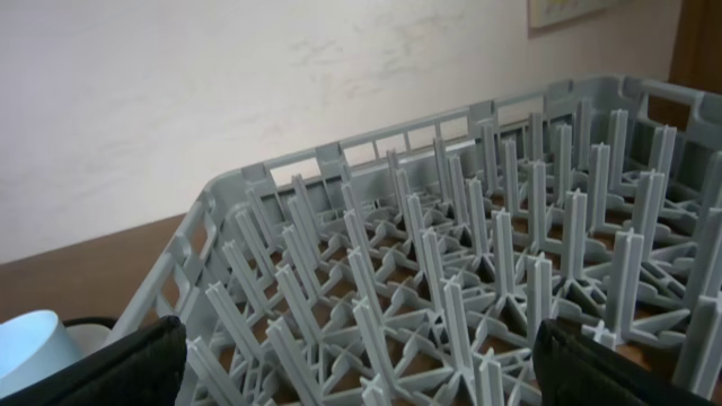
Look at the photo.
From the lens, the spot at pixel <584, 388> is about 7.4 cm away.
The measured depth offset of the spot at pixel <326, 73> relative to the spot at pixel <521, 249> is 20.7 cm.
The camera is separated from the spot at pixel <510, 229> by 26.6 cm.
